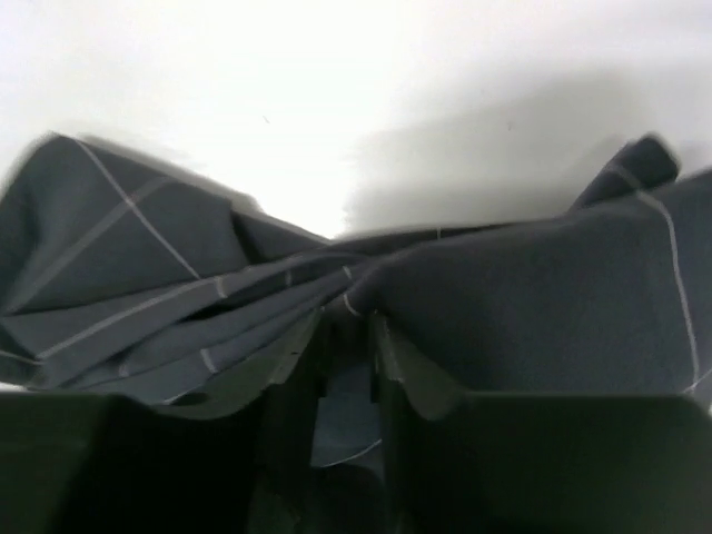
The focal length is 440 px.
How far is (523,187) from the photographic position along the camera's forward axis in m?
0.18

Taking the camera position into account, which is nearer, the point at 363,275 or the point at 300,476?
the point at 300,476

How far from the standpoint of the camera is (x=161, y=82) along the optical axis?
0.596 feet

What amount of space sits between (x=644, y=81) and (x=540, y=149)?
47mm

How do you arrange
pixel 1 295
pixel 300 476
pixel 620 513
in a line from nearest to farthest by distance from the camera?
pixel 620 513 < pixel 300 476 < pixel 1 295

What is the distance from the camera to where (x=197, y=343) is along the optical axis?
15.5cm

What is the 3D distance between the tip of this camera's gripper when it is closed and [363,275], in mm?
16

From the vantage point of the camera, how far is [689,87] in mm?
168

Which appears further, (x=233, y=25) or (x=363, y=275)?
(x=233, y=25)

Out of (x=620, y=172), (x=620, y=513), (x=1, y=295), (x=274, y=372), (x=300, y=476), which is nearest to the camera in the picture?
(x=620, y=513)

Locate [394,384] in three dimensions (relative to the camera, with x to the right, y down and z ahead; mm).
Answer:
(6, 23, 85)

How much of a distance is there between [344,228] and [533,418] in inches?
6.13

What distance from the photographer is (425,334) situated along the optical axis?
0.14m

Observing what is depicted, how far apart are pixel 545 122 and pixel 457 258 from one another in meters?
0.08

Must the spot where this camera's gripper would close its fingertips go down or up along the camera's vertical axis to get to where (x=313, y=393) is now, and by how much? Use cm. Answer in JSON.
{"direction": "down", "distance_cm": 1.8}

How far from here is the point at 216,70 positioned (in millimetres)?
179

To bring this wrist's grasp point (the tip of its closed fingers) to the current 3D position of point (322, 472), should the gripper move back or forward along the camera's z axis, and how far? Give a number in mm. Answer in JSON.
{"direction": "forward", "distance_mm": 22}

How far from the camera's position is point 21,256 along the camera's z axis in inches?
6.85

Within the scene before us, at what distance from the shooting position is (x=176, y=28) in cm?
17.8

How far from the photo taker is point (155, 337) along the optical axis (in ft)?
0.51

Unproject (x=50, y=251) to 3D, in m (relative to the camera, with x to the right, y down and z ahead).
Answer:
(-0.125, -0.005, 0.171)

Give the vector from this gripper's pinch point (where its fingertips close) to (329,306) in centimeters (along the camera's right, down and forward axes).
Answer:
(-0.7, -0.4, 0.2)

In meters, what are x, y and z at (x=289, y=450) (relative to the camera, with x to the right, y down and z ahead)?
(-0.017, 0.041, 0.096)

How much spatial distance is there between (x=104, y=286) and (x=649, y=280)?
0.19m

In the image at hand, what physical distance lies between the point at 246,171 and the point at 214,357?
3.08 inches

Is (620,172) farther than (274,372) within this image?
Yes

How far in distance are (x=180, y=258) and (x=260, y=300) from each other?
3.9 centimetres
